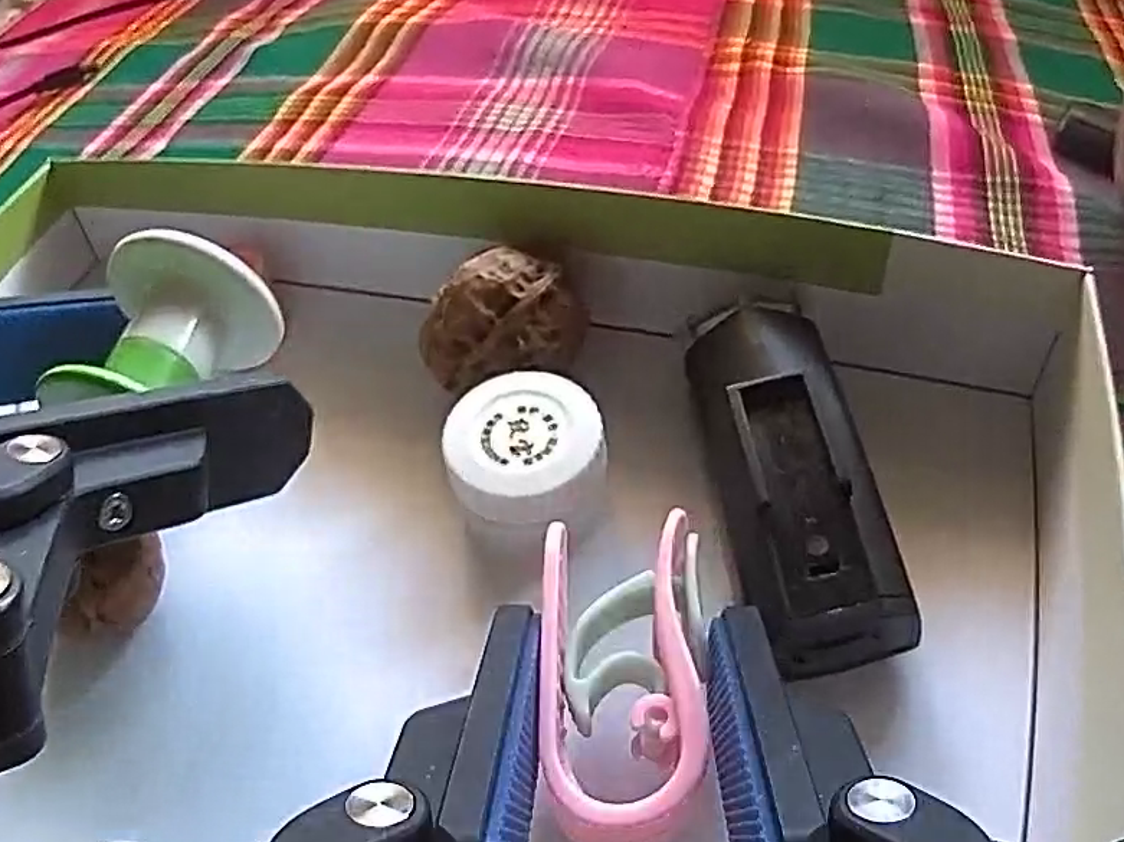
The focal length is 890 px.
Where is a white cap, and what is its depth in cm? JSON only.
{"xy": [523, 442], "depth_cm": 14.3}
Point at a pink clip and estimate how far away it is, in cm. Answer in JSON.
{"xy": [667, 716], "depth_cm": 10.8}
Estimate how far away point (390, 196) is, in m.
0.171
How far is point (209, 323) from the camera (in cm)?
13.2
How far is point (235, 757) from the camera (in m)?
0.128
